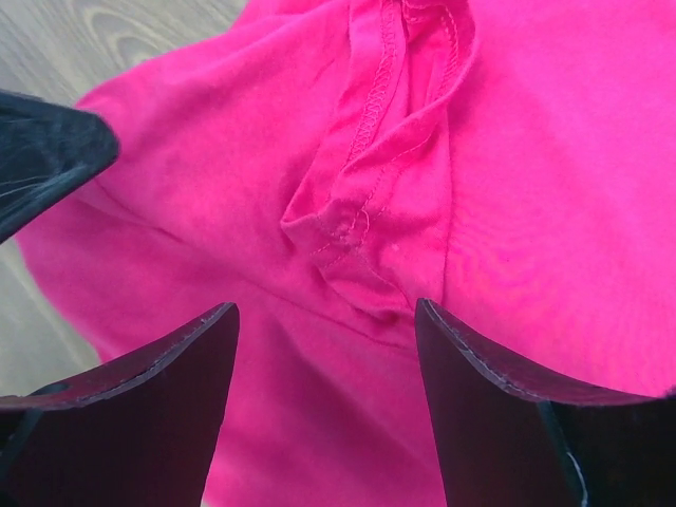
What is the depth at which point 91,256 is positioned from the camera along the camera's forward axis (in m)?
0.20

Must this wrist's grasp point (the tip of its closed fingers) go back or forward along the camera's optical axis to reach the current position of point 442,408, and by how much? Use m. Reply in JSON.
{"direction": "back", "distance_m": 0.038}

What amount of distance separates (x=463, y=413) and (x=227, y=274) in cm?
12.3

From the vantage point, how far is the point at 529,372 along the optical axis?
8.2 cm

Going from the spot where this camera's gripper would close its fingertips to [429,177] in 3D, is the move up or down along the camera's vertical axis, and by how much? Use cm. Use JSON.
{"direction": "up", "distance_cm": 5.0}

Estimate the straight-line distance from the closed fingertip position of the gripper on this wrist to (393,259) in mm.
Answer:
34

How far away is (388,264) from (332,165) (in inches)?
1.97

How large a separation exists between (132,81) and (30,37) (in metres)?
0.11

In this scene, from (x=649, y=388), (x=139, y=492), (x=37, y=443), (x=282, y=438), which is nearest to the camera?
(x=37, y=443)

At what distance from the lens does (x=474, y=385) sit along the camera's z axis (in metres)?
0.08

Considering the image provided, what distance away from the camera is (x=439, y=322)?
0.12 metres

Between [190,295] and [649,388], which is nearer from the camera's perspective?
[649,388]

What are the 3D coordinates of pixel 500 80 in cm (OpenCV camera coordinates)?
(6.5, -7.2, 16.9)

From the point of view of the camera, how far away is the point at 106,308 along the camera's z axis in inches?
7.72

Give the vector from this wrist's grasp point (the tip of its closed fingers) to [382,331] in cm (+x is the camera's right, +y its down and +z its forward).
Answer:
(2.2, 1.0, 1.5)

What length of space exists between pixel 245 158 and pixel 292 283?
0.196 feet

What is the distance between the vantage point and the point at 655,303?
0.15 metres

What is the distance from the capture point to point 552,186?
0.523ft

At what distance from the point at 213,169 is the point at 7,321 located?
0.14 m

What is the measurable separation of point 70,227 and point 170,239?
0.06 metres

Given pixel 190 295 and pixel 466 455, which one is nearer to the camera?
pixel 466 455

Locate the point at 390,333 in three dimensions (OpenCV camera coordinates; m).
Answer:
(0.020, 0.030, 0.163)

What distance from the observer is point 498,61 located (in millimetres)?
171

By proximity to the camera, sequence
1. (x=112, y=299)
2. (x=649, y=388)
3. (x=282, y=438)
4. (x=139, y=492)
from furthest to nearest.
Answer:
(x=112, y=299), (x=282, y=438), (x=649, y=388), (x=139, y=492)

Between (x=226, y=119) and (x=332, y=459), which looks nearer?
(x=332, y=459)

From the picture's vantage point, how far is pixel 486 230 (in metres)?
0.16

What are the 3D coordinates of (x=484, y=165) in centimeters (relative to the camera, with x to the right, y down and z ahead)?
(5.8, -3.6, 16.6)
